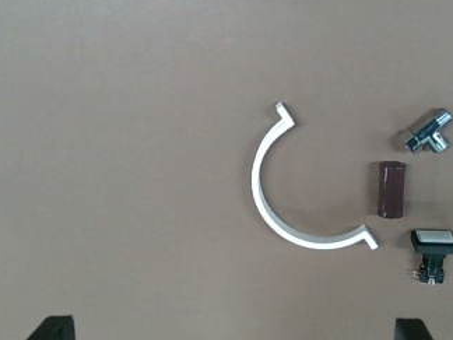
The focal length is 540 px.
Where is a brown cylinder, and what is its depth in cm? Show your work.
Location: (393, 172)
Edges: (390, 217), (392, 161)
Size in pixels = sqrt((392 - 390)^2 + (217 - 161)^2) = 56 px
Physical size ≈ 6.4 cm
Distance = focal length * physical size / size in pixels = 540 * 6.4 / 56 = 61.7 cm
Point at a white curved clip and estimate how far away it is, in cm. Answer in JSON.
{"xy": [302, 239], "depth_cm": 63.2}
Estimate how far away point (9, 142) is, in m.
0.647
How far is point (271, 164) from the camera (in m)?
0.634
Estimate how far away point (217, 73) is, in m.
0.617
